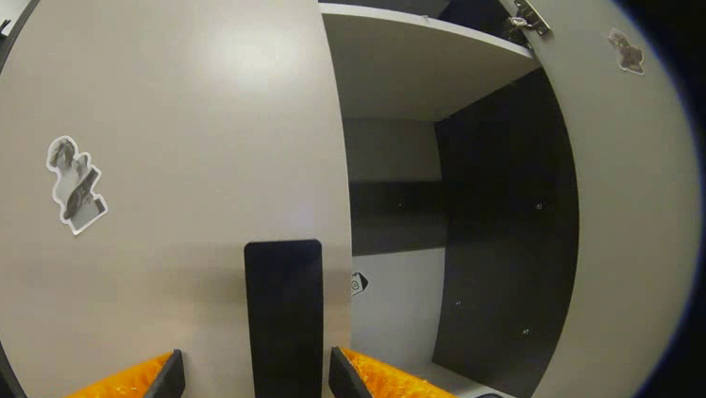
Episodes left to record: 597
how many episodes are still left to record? There are 597 episodes left to record.
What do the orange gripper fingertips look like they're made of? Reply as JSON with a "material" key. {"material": "soft plastic or rubber"}
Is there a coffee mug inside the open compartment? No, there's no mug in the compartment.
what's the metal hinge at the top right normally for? letting a door swing open and shut
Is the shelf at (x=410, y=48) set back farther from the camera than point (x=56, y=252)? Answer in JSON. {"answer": true}
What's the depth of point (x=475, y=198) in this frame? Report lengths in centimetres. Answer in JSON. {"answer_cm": 39.4}
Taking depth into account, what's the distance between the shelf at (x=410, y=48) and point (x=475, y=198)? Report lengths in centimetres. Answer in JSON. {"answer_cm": 23.4}
